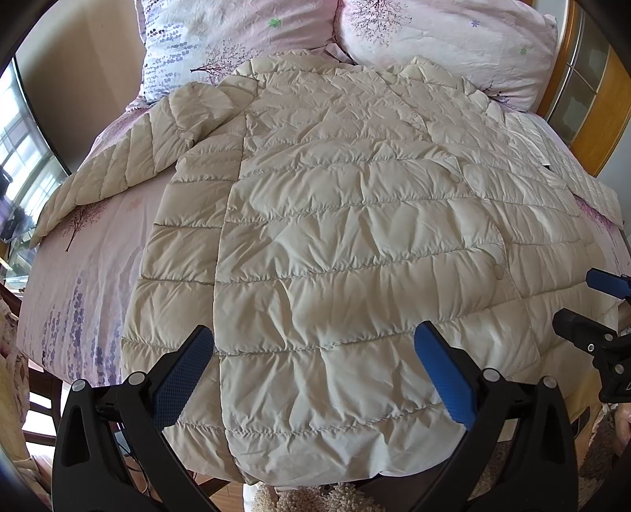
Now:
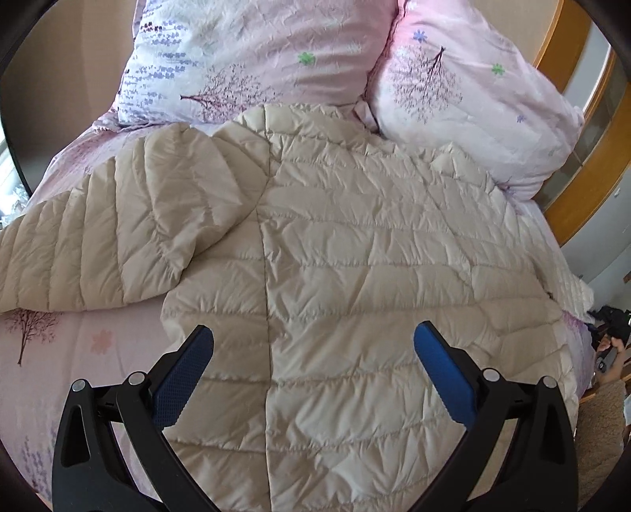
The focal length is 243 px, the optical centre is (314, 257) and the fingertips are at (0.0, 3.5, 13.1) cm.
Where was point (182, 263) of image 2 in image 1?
[192, 137]
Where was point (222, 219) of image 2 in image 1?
[219, 115]
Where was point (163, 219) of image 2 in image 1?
[182, 123]
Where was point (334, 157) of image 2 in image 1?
[305, 78]
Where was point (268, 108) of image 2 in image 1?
[253, 60]
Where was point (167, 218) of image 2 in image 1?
[184, 123]
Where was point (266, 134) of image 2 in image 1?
[253, 76]
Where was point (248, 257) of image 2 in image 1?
[236, 130]
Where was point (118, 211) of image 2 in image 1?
[153, 133]
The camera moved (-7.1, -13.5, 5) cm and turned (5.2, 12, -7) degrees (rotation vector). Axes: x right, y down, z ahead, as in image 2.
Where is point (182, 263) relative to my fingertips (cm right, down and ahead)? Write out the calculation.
In image 1: (192, 137)
Lens distortion: too large to triangulate
Depth: about 15.1 cm
Right of the camera: about -9.2 cm
Down from the camera: about 0.4 cm
From the fingertips = (right, down, depth) - fingertips = (-9.2, 0.4, 15.1) - (0.0, 3.5, 13.1) = (-9.2, -3.1, 2.0) cm
Is that point where the fingertips would close? no
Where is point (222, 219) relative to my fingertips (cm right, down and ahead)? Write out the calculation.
In image 1: (219, 115)
Lens distortion: too large to triangulate
Depth: about 18.0 cm
Right of the camera: about -7.2 cm
Down from the camera: about -3.0 cm
From the fingertips = (right, down, depth) - fingertips = (-7.2, -3.0, 18.0) - (0.0, 3.5, 13.1) = (-7.2, -6.5, 4.9) cm
Is that point where the fingertips would close? no
